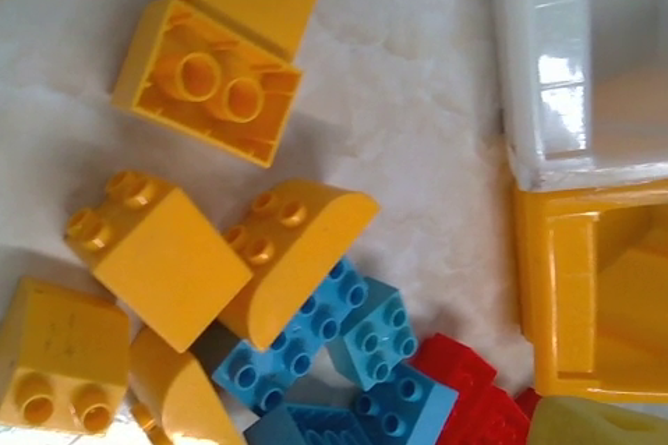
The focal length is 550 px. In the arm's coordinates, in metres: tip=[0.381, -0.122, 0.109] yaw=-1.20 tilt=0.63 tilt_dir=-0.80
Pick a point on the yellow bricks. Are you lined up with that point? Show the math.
Yellow bricks: pixel (158, 255)
Going straight down, the gripper lands at: (124, 304)
Error right in the image ~ 0.010 m
Error up in the image ~ 0.012 m
Image right, in the arm's axes = (cos(yaw), sin(yaw)) = (cos(-1.20), sin(-1.20)) = (0.362, -0.932)
Image up, in the arm's axes = (-sin(yaw), cos(yaw)) = (0.932, 0.362)
Move = error right * image right + error up * image up = 0.010 * (0.362, -0.932) + 0.012 * (0.932, 0.362) = (0.015, -0.005) m
New position = tip + move = (0.381, -0.122) + (0.015, -0.005) = (0.396, -0.127) m
Length of the move = sqrt(0.015**2 + (-0.005)**2) = 0.016 m
Lined up (within 0.02 m)? 0.016 < 0.02, so yes
